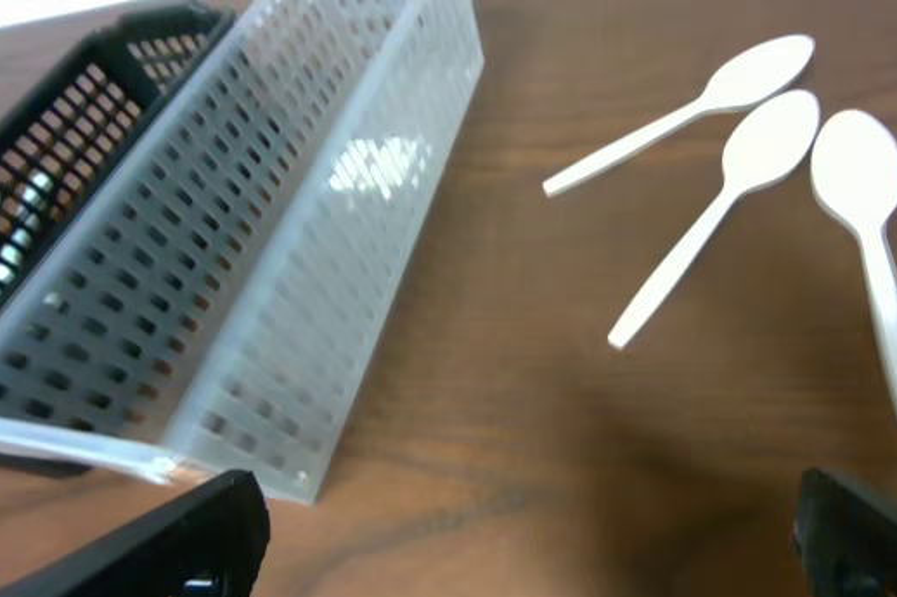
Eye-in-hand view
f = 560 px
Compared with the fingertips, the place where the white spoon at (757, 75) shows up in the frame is higher.
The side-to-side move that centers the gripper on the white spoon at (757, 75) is 0.13 m right.
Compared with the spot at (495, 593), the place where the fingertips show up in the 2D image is higher.
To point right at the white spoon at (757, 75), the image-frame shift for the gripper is up.
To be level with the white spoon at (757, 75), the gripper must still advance 0.28 m.
